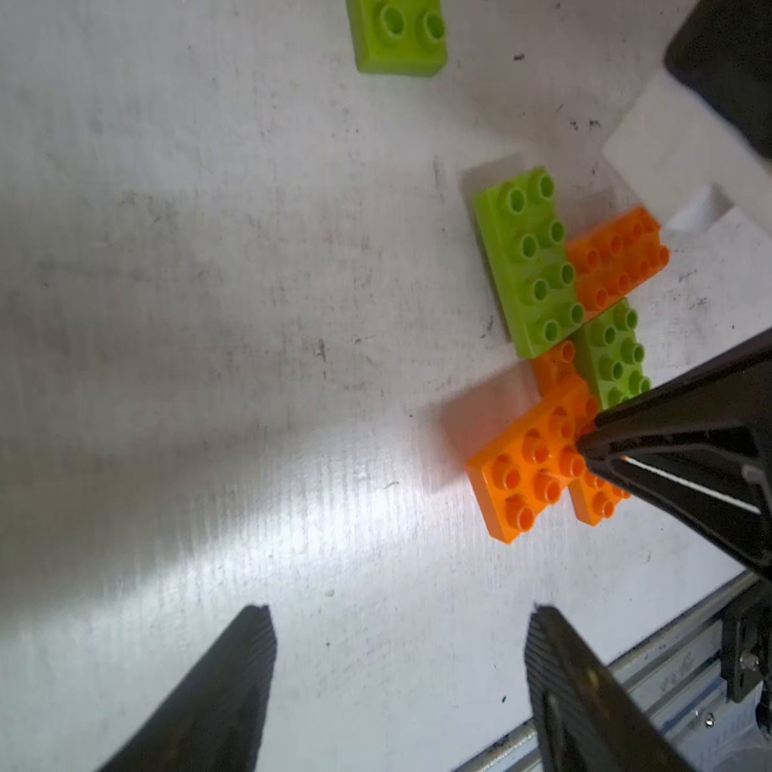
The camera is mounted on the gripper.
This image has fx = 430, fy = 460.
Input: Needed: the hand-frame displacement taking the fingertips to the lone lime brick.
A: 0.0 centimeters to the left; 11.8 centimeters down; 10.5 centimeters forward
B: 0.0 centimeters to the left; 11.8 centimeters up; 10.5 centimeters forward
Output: B
